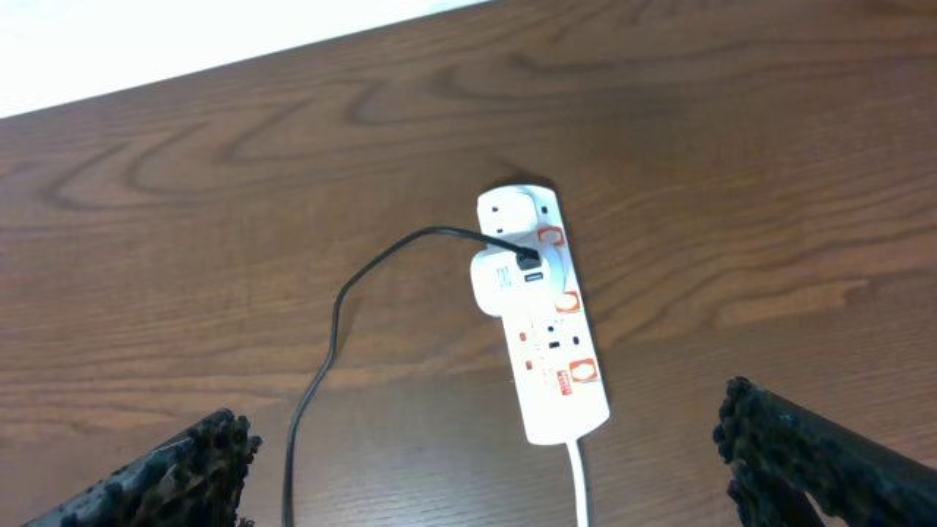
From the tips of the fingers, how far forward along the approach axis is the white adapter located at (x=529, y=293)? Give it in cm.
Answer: 23.9 cm
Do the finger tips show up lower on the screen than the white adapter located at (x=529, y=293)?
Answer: yes
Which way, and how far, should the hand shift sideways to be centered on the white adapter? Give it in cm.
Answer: right 4.7 cm
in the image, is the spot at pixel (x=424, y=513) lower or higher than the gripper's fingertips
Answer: lower
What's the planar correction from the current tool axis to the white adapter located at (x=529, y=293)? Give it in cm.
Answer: right 4.7 cm and down 9.6 cm
